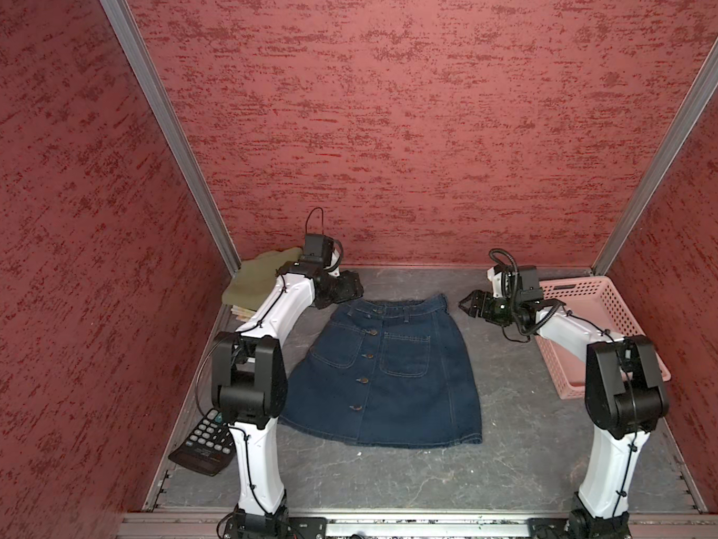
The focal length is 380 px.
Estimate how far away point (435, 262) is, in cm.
126.8
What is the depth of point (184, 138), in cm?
93.7
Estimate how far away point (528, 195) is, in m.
1.07
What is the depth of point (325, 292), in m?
0.82
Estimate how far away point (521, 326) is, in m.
0.74
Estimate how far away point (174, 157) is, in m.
0.95
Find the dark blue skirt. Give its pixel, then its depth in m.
(394, 372), 0.986 m
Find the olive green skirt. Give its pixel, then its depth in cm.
(252, 279), 115.1 cm
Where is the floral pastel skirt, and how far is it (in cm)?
(236, 309), 109.4 cm
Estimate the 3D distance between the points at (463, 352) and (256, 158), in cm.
74.1
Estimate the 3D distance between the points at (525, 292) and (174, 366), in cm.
85.8
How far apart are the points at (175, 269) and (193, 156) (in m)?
0.29
